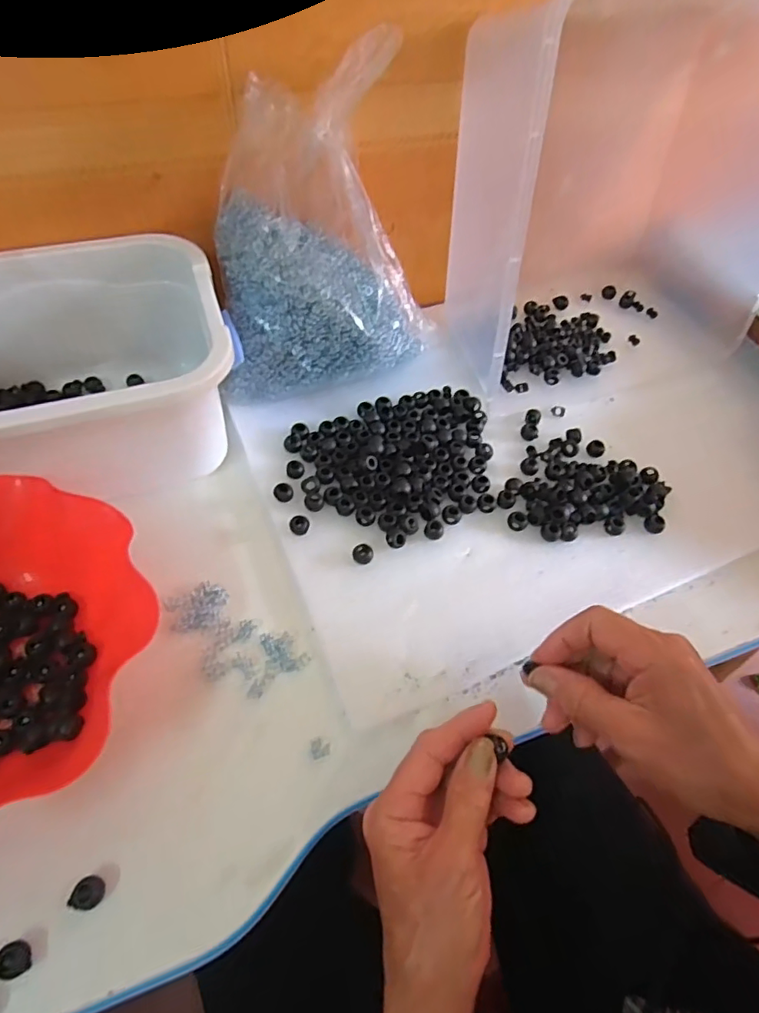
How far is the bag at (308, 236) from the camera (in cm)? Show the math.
Edges: (253, 74), (284, 398)
Physical size ≈ 26.1 cm
Size in the image = √((284 - 253)² + (398 - 74)²) = 325 px
Focal length ≈ 540 px
Depth = focal length × physical size / size in the image = 540 × 26.1 / 325 = 43.4 cm
